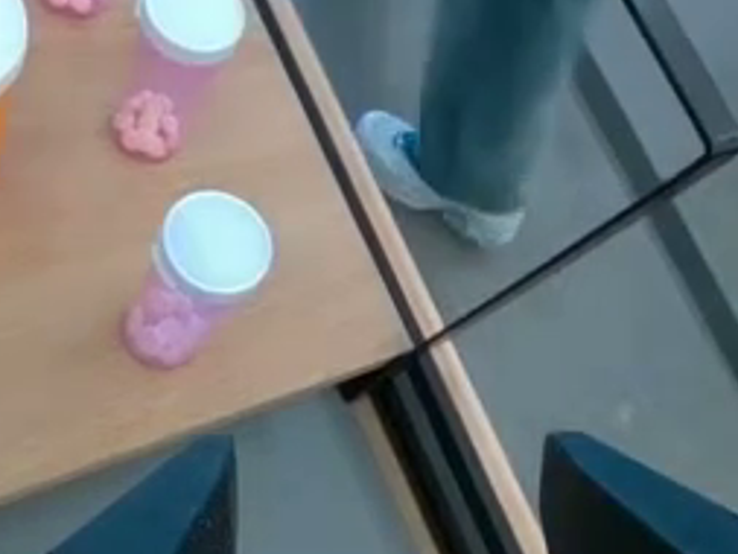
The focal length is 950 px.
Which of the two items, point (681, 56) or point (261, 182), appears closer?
point (681, 56)

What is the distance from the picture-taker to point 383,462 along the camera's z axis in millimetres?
331

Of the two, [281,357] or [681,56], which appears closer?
[681,56]

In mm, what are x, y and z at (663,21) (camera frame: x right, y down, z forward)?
(59, -51, 199)

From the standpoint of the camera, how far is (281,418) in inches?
12.69

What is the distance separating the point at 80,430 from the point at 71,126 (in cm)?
9.4

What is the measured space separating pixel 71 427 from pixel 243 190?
0.306ft

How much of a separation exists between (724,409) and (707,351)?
10.2 cm

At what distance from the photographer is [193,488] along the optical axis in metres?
0.088

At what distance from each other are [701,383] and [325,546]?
1408 mm

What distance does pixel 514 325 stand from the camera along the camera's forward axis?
149.5 centimetres

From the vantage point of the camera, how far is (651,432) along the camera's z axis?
4.965 feet

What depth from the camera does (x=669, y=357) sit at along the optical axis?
159.3 centimetres

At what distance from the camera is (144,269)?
275 millimetres

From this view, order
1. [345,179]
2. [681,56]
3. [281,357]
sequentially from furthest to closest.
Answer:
1. [345,179]
2. [281,357]
3. [681,56]

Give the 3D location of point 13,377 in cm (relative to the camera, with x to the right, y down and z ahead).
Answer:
(-9.5, 2.7, 24.6)

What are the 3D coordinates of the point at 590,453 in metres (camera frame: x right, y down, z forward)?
(0.023, 0.019, 0.102)

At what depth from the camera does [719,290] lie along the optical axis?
1706 millimetres

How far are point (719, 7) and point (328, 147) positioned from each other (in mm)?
1926

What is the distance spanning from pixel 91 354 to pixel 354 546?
0.114 m

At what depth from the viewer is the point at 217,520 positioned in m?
0.085

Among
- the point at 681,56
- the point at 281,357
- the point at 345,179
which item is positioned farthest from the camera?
the point at 345,179
